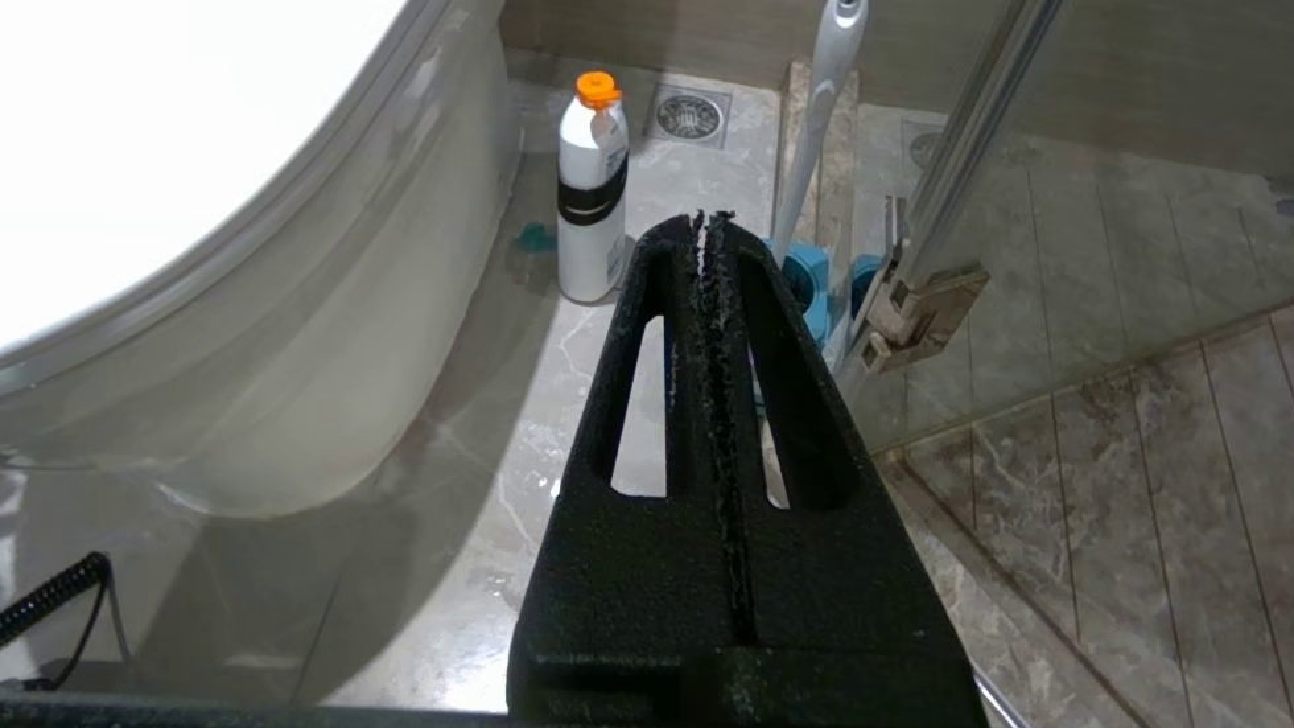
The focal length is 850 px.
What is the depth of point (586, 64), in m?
1.06
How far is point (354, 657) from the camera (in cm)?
65.1
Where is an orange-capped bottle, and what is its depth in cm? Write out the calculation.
Position in the image: (592, 188)
Opposite edges: (556, 188), (626, 187)
Size in the image = √((626 - 556)² + (188 - 187)²) = 70 px
Actual size ≈ 6.4 cm
Depth = focal length · actual size / size in the image = 850 · 6.4 / 70 = 77.7 cm
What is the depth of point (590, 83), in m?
0.69
